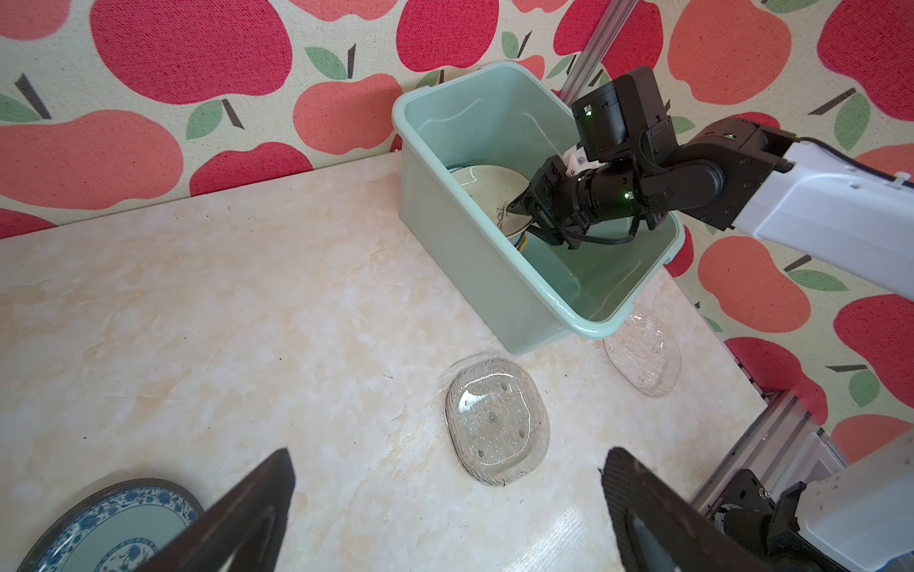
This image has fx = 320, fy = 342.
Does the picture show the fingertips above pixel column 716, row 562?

yes

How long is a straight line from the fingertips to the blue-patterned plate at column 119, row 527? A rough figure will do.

44 cm

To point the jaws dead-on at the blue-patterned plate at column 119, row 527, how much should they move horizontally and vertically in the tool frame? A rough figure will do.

33 cm left, then 26 cm down

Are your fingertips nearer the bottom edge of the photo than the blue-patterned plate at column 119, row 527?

no

